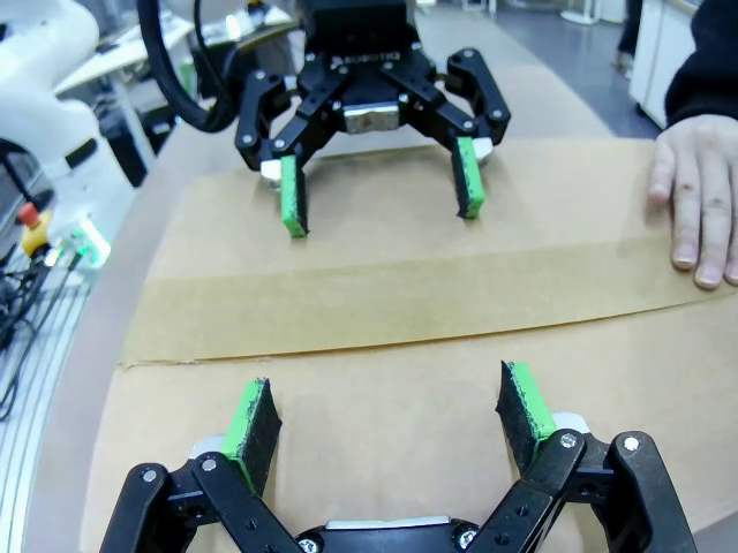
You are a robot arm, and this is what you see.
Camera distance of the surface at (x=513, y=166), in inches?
about 9.4 in
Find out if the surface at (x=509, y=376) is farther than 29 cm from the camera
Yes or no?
no
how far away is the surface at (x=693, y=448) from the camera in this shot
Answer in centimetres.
about 11.5 cm
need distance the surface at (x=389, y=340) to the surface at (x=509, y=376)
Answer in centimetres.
about 5.4 cm
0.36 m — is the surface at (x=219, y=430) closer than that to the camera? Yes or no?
yes
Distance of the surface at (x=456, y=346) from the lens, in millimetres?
about 160 mm
